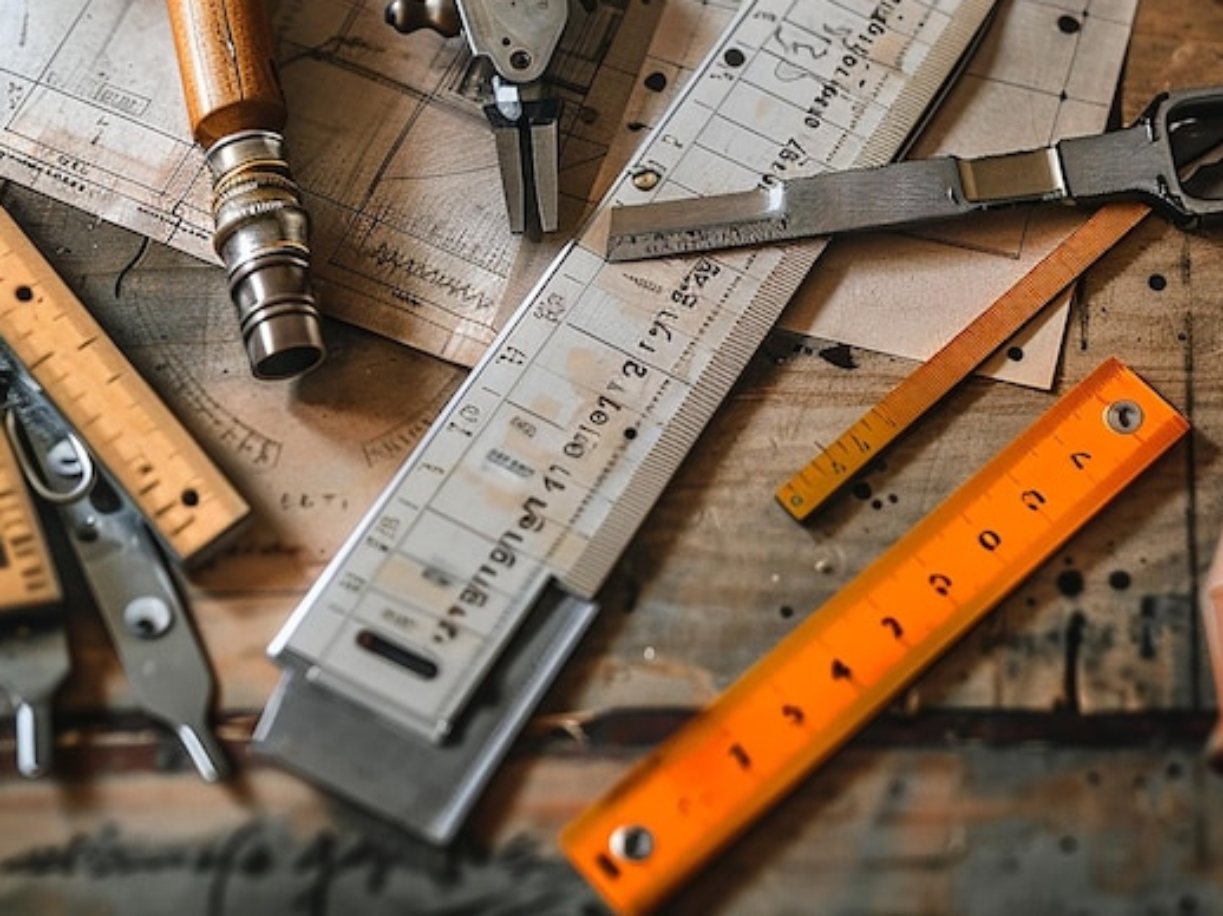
Seen from the camera, the metal ruler at [619, 364] lies at a depth of 43.0 cm.
Taking depth into account, the yellow wooden ruler at [867, 640] and the stainless steel tool at [1103, 166] are 9.3 cm apart.
Relative to the camera, the stainless steel tool at [1103, 166] sits at a depth of 44.3 cm.
Measured point to point, the spot at [534, 692] and the metal ruler at [619, 364] are 5.7 cm apart.
The yellow wooden ruler at [867, 640] appears at a camera distance of 41.4 cm.
The camera sees the spot at [534, 692] at a depth of 40.8 cm.
